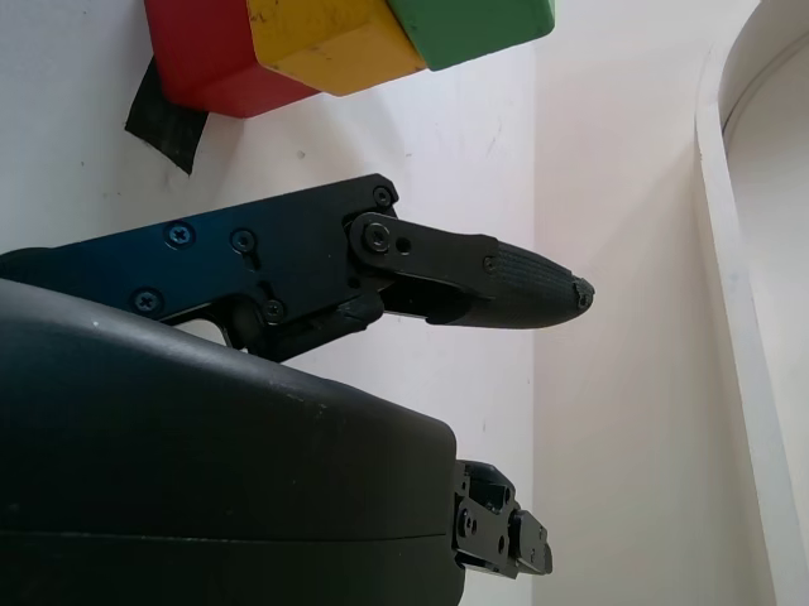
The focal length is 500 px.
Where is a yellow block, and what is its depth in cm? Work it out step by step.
Location: (341, 47)
Edge pixels: (254, 47), (413, 47)
Span in pixels = 413 - 254 = 159 px
Actual span ~ 5.5 cm
Depth = focal length * actual span / span in pixels = 500 * 5.5 / 159 = 17.3 cm
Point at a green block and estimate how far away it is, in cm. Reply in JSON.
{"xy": [453, 32], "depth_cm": 16.5}
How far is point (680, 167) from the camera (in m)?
0.753
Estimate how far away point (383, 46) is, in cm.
17.0
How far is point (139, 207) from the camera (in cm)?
18.5
